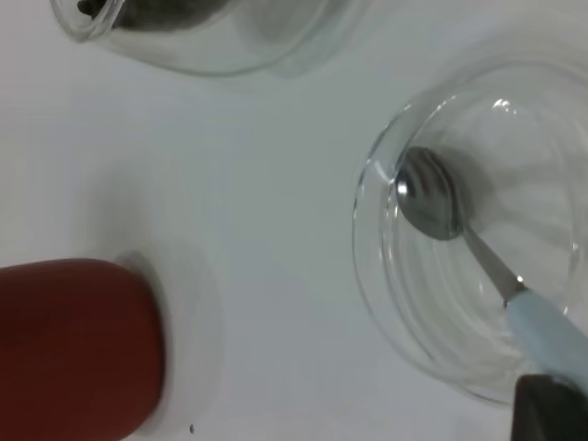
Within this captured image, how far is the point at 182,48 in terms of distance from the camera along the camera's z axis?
351mm

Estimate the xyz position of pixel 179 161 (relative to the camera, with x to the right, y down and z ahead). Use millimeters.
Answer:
(-54, -28, 357)

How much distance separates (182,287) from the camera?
1.170ft

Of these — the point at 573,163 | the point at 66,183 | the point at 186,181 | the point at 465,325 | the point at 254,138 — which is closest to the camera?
the point at 573,163

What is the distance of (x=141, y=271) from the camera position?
39.0cm

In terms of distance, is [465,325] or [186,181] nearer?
[465,325]

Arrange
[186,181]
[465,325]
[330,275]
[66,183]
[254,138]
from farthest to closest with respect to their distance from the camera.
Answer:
1. [66,183]
2. [186,181]
3. [254,138]
4. [330,275]
5. [465,325]

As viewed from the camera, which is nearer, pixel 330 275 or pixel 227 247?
pixel 330 275

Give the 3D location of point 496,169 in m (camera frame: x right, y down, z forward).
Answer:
(0.056, -0.014, 0.210)

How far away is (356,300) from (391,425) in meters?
0.042

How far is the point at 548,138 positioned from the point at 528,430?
103 millimetres

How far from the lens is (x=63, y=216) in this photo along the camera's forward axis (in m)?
0.479

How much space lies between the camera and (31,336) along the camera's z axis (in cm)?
33.1

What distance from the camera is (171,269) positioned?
366mm

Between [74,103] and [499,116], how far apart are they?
32.0cm

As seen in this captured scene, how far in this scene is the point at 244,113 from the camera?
0.312m

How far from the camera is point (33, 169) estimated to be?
526mm

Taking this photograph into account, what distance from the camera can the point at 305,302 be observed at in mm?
280

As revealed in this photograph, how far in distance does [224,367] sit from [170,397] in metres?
0.055

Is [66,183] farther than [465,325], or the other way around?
[66,183]

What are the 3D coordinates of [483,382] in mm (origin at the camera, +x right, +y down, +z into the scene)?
(54, 46, 215)

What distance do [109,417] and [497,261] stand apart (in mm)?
219

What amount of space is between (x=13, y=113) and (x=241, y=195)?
31.2 centimetres
